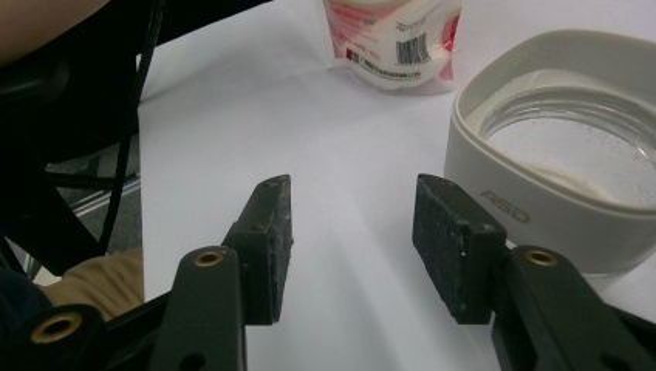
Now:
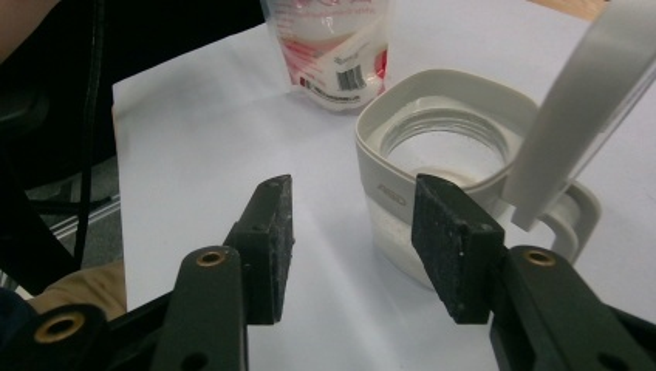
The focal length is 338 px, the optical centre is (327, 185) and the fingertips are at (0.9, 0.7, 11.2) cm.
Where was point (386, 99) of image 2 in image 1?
[491, 71]
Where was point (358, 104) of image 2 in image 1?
[417, 82]
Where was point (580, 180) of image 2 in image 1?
out of view
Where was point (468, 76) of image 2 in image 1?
[618, 40]
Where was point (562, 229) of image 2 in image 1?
out of view
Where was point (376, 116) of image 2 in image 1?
[478, 92]
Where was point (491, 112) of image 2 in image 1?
[646, 92]
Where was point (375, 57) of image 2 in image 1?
[444, 24]
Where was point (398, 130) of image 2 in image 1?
[499, 113]
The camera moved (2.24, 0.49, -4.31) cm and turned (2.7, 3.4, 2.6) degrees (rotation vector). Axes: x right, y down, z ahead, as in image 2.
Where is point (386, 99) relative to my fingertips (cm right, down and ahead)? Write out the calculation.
In image 1: (491, 71)
Lens distortion: small
Without the rotation = (491, 71) rotated by (-2.7, -3.4, -2.6) degrees = (460, 85)
Disparity in x = 460 - 386 = 74 px
Pixels from centre = 460 - 327 = 133 px
Depth = (focal length * move right - pixels from centre * move ahead) / disparity = (338 * 2.24 - 133 * (-4.31)) / 74 = (757.12 - (-573.23)) / 74 = 1330.35 / 74 = 18.0 cm
Right of the camera = (x - centre x) * depth / focal length = (386 - 327) * 18.0 / 338 = 3.1 cm
Down from the camera = (y - centre y) * depth / focal length = (99 - 185) * 18.0 / 338 = -4.6 cm
From the fingertips = (right, down, depth) - fingertips = (3.1, -4.6, 18.0) - (0.9, 0.7, 11.2) = (2.2, -5.3, 6.8) cm
Between the fingers? no
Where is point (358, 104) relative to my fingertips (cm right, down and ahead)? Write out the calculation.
In image 1: (417, 82)
Lens distortion: small
Without the rotation = (417, 82) rotated by (-2.7, -3.4, -2.6) degrees = (391, 97)
Disparity in x = 391 - 358 = 33 px
Pixels from centre = 391 - 327 = 64 px
Depth = (focal length * move right - pixels from centre * move ahead) / disparity = (338 * 2.24 - 64 * (-4.31)) / 33 = (757.12 - (-275.84)) / 33 = 1032.96 / 33 = 31.3 cm
Right of the camera = (x - centre x) * depth / focal length = (358 - 327) * 31.3 / 338 = 2.9 cm
Down from the camera = (y - centre y) * depth / focal length = (104 - 185) * 31.3 / 338 = -7.5 cm
From the fingertips = (right, down, depth) - fingertips = (2.9, -7.5, 31.3) - (0.9, 0.7, 11.2) = (2.0, -8.2, 20.1) cm
Between the fingers? no
